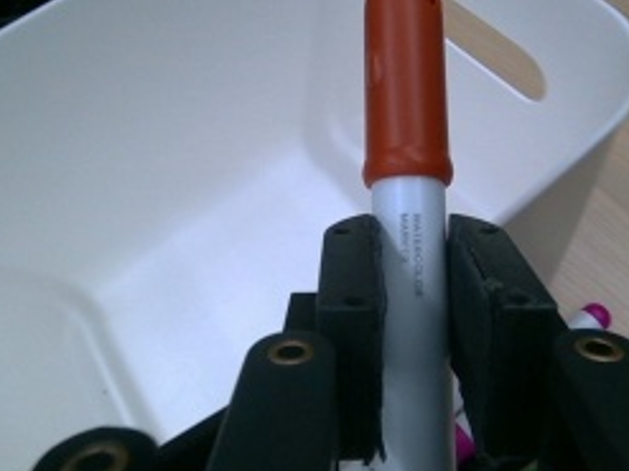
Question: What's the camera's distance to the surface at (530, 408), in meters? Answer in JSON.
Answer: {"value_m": 0.073}

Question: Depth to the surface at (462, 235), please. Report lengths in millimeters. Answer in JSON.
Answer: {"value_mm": 89}

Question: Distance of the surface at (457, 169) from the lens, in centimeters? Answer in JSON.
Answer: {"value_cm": 29.3}

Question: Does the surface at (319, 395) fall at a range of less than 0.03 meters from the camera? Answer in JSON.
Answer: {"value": false}

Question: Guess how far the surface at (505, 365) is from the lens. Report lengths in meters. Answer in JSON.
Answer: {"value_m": 0.072}

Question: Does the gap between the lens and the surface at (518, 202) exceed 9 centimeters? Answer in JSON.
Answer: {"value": true}

